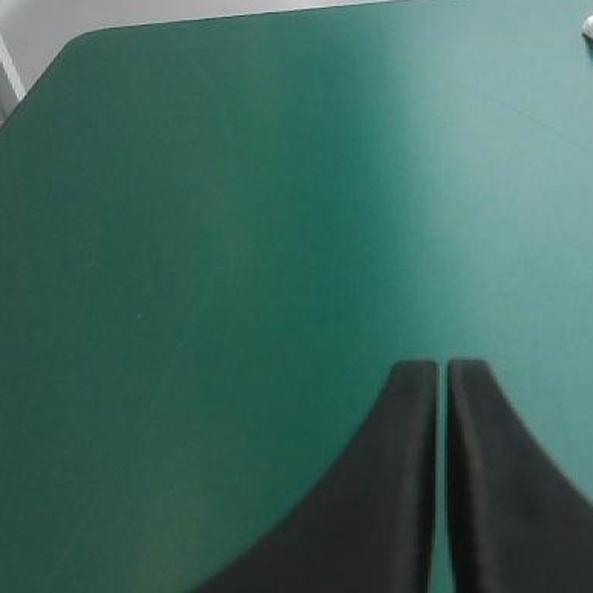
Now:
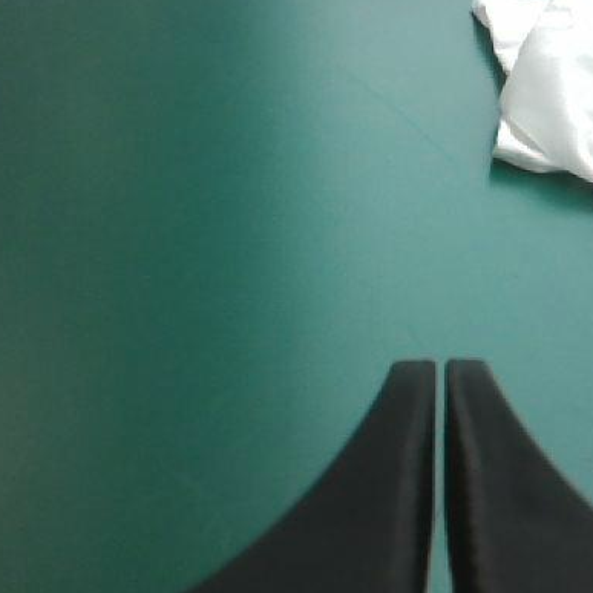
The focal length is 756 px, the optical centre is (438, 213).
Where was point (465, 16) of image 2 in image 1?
[577, 38]
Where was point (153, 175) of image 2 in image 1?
[321, 184]
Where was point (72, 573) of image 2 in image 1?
[295, 475]
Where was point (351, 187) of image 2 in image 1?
[492, 177]
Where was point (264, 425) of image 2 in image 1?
[441, 359]
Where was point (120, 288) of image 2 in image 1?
[305, 268]
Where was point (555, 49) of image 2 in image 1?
out of view
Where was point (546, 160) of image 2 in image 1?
out of view
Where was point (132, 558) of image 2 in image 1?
hidden
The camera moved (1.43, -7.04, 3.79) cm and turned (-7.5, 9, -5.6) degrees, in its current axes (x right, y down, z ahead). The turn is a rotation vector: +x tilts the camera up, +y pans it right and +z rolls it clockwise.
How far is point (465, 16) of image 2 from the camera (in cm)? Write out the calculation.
Match in image 1: (577, 38)
Lens distortion: small
With the camera's turn undone = (577, 38) rotated by (7.5, -9, 5.6) degrees = (481, -57)
Parallax in y = -57 - 16 = -73 px
Pixels from centre = -57 - 213 = -270 px
Depth = (focal length × move down - pixels from centre × move ahead) / parallax = (756 × (-7.04) - (-270) × 3.79) / (-73) = (-5322.24 - (-1023.3)) / (-73) = -4298.94 / (-73) = 58.9 cm
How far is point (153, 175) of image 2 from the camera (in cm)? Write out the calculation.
Match in image 1: (321, 184)
Lens distortion: small
With the camera's turn undone = (321, 184) rotated by (7.5, -9, 5.6) degrees = (201, 63)
Parallax in y = 63 - 175 = -112 px
Pixels from centre = 63 - 213 = -150 px
Depth = (focal length × move down - pixels from centre × move ahead) / parallax = (756 × (-7.04) - (-150) × 3.79) / (-112) = (-5322.24 - (-568.5)) / (-112) = -4753.74 / (-112) = 42.4 cm
